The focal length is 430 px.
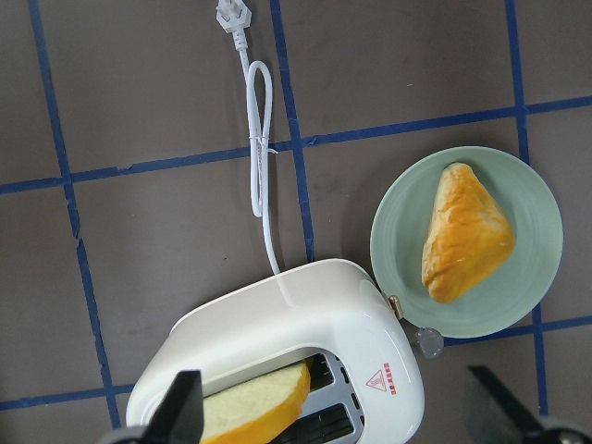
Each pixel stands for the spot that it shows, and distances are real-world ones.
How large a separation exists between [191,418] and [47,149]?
418 millimetres

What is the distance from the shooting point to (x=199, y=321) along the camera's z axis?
40.8 cm

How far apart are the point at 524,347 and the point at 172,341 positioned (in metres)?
0.380

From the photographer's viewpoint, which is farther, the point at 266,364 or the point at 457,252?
the point at 457,252

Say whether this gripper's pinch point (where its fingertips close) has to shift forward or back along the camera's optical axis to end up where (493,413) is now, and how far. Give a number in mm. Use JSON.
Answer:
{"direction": "back", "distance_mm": 37}

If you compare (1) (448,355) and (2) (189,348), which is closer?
(2) (189,348)

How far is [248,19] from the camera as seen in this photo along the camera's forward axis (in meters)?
0.428

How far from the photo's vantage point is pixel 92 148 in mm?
450

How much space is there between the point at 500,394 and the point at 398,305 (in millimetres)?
307

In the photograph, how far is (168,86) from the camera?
1.451ft

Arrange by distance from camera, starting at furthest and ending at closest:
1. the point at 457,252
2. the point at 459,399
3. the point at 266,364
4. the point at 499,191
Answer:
the point at 459,399
the point at 499,191
the point at 457,252
the point at 266,364

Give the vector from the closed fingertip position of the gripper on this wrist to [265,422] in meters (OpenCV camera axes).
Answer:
(-0.031, 0.057, 0.085)

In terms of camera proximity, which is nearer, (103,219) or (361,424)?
(361,424)

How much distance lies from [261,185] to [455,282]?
0.726 ft

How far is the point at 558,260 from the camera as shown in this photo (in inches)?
17.43

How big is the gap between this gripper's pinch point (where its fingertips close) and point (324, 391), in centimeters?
17.2

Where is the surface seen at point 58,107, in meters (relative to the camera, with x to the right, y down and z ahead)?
(-0.253, -0.116, 0.445)

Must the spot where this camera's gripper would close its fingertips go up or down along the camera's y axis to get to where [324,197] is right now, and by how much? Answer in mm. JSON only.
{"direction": "up", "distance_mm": 83}

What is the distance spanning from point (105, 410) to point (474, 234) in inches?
17.60

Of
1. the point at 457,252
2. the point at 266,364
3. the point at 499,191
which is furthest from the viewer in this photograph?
the point at 499,191

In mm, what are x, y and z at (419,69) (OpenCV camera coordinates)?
(122, -155, 443)

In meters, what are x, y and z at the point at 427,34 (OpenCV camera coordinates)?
(0.130, -0.190, 0.439)

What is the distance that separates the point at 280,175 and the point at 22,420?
16.22 inches

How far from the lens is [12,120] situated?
0.446 meters

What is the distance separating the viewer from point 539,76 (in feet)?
1.459

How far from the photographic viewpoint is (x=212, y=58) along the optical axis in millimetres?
439

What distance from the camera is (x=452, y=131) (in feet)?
1.479
